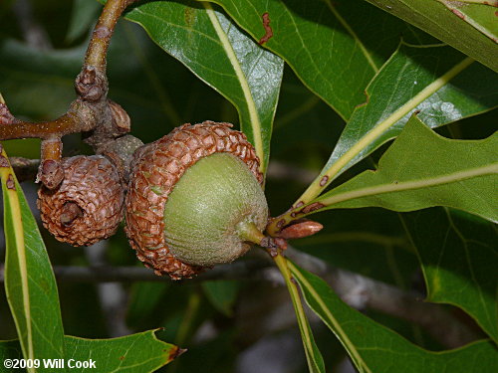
How far off is the blemish on leaf @ <266, 29> from the acorn @ <195, 199>?
Answer: 22 mm
What width must the gripper clear to close on the acorn @ <195, 199>?
Answer: 17 mm
The acorn cap @ <163, 179> and the midrib of leaf @ <380, 130>: distance?
Answer: 25 mm
Planning a pinch grasp on the midrib of leaf @ <380, 130>: how wide is it?
Answer: 1 mm
Say the depth of the blemish on leaf @ <266, 29>.
Answer: 115 mm
